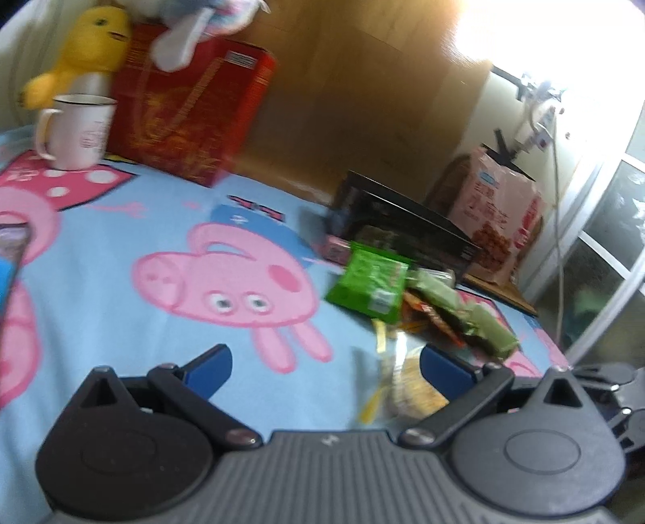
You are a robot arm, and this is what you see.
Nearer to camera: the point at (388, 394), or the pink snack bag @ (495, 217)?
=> The point at (388, 394).
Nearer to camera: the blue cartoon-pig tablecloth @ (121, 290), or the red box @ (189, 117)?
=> The blue cartoon-pig tablecloth.
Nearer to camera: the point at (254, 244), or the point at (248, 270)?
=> The point at (248, 270).
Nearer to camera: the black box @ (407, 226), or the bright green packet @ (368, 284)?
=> The bright green packet.
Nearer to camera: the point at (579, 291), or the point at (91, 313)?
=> The point at (91, 313).
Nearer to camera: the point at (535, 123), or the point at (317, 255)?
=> The point at (317, 255).
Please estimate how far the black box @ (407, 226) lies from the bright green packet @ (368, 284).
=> 0.12 meters.
